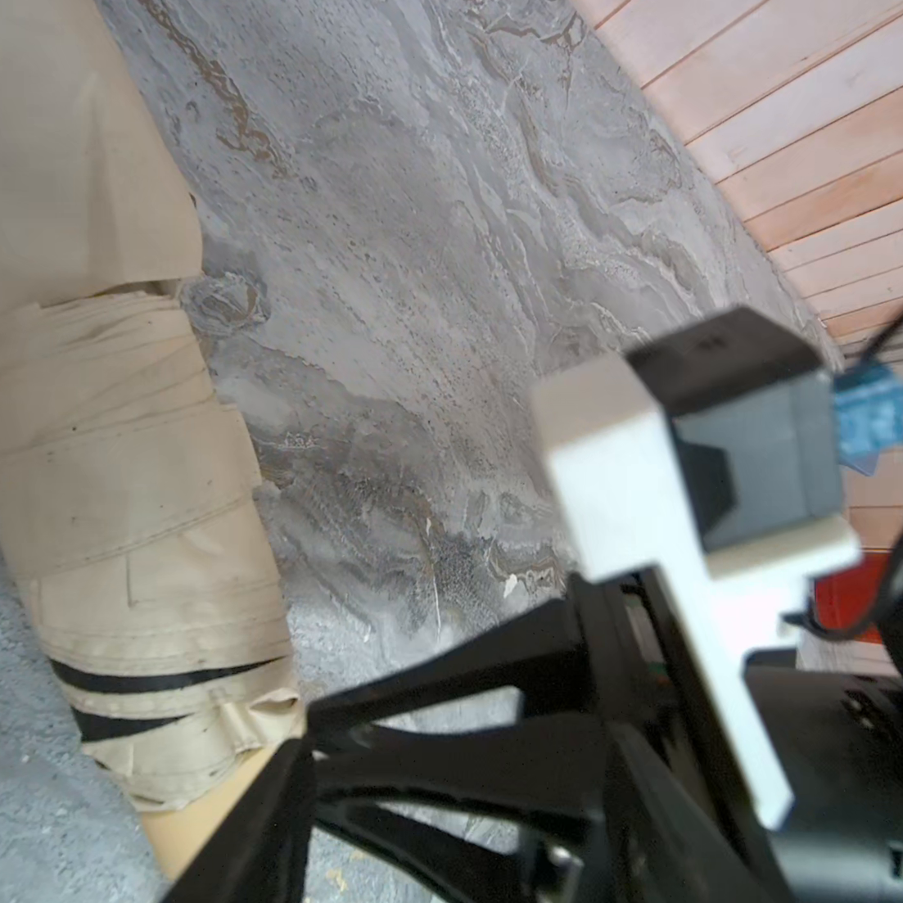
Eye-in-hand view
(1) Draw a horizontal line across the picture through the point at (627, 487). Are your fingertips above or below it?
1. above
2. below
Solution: 2
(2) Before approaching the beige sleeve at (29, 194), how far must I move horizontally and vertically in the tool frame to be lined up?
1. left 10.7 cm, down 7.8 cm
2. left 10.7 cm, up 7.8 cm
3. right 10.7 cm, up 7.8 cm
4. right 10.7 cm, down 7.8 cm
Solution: 2
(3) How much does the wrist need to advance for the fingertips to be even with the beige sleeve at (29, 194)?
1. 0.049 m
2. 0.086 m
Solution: 2
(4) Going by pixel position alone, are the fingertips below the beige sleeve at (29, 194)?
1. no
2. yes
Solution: 2
